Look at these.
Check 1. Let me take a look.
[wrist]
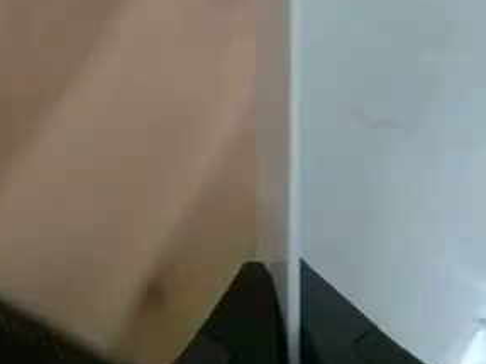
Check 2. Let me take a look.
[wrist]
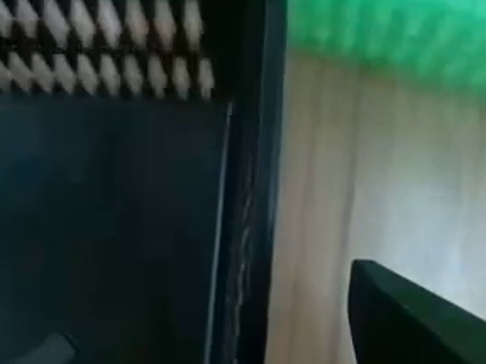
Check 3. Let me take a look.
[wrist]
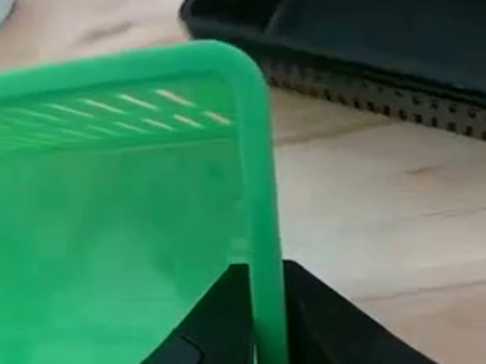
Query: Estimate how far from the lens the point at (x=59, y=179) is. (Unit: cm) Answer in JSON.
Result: {"answer_cm": 16.6}
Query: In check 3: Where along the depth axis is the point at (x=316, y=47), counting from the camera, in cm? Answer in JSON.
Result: {"answer_cm": 22.5}
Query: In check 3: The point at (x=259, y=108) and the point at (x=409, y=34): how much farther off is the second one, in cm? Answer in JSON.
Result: {"answer_cm": 19.8}
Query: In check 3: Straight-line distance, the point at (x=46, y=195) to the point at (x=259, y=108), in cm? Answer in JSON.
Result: {"answer_cm": 10.9}
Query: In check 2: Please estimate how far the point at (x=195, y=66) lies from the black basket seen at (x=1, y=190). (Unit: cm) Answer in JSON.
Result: {"answer_cm": 7.4}
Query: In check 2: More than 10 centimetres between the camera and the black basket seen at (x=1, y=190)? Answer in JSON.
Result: {"answer": true}
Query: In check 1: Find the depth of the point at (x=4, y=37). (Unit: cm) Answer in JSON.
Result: {"answer_cm": 28.5}
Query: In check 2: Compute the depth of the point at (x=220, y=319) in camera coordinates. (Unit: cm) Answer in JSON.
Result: {"answer_cm": 15.3}
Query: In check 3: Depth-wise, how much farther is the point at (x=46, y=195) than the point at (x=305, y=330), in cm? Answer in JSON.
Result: {"answer_cm": 9.2}
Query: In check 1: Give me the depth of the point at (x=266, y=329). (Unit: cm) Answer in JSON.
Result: {"answer_cm": 7.8}
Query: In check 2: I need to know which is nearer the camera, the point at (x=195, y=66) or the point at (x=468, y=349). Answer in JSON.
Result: {"answer": "point at (x=468, y=349)"}
